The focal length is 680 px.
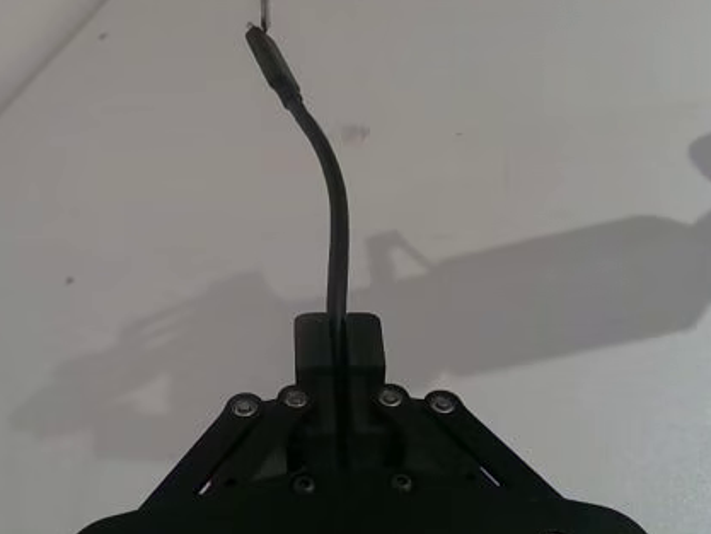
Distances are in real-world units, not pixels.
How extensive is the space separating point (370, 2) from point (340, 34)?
4.4cm

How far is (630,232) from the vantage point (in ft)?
1.04

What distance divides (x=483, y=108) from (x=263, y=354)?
19.9cm

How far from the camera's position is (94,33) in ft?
1.91

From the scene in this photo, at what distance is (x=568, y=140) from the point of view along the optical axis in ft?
1.21

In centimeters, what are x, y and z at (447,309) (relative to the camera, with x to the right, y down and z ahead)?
(4.1, 2.0, 30.9)

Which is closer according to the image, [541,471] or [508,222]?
[541,471]

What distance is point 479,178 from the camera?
363mm

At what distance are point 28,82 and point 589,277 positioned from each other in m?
0.49

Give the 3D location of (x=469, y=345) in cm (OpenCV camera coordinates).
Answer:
(4.9, 3.4, 29.4)

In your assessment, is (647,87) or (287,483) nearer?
(287,483)

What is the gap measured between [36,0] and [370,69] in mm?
314

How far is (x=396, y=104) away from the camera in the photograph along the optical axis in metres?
0.42

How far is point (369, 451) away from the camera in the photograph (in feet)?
0.46

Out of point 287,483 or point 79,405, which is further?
point 79,405

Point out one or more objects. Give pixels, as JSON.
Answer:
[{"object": "cable", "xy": [333, 207]}]

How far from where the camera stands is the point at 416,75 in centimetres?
43.8

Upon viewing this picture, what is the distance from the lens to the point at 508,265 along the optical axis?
320 mm
